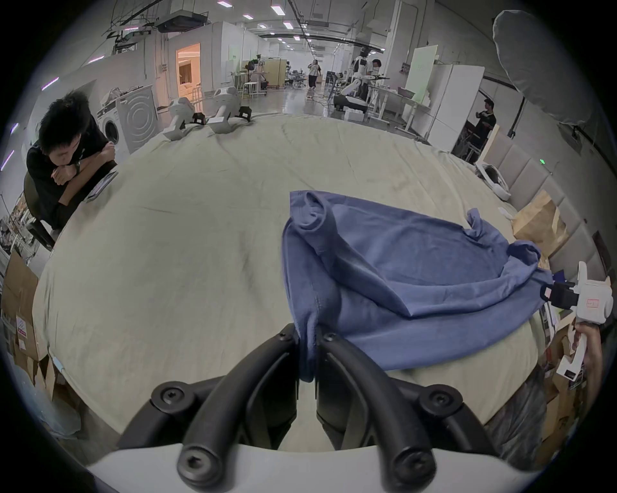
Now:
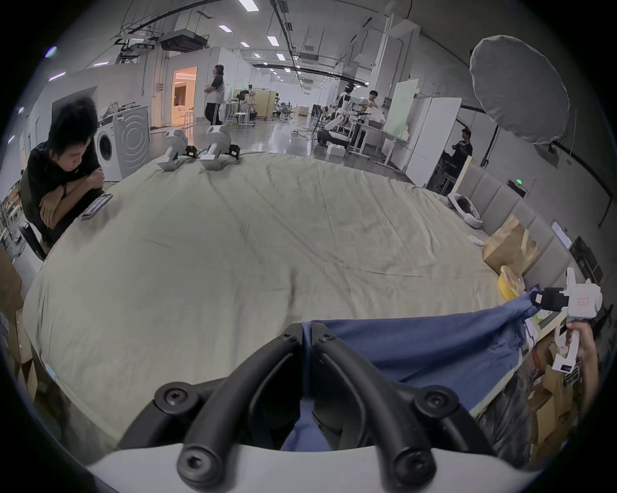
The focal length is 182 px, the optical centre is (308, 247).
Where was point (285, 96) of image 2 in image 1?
[297, 64]
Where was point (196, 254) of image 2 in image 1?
[201, 216]
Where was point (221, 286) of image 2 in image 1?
[229, 250]
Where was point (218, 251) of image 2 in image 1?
[226, 211]
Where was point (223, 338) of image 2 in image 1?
[230, 312]
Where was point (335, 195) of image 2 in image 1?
[359, 153]
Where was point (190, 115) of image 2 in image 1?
[198, 90]
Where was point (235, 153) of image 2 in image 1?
[247, 115]
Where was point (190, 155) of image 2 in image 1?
[198, 122]
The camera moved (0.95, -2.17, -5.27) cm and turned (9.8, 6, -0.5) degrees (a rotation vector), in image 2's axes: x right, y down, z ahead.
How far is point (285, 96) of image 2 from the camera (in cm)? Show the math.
In image 1: (297, 64)
Lens distortion: too large to triangulate
Depth ≈ 504.6 cm
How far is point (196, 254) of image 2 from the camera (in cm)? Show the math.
In image 1: (201, 216)
Lens distortion: too large to triangulate
Depth ≈ 30.7 cm
